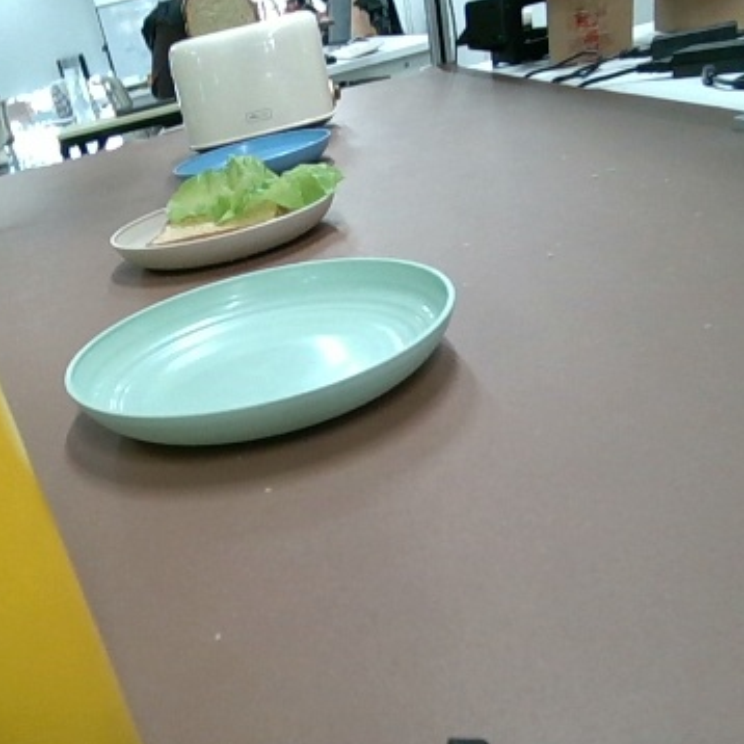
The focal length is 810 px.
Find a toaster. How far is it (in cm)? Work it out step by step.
Location: (254, 80)
Edge pixels: (179, 97), (325, 64)
Span in pixels = sqrt((325 - 179)^2 + (97 - 64)^2) = 150 px
Actual span: about 23.4 cm
Distance = focal length * actual span / span in pixels = 810 * 23.4 / 150 = 126.4 cm
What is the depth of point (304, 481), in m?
0.313
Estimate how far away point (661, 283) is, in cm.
40.8
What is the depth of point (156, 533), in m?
0.302
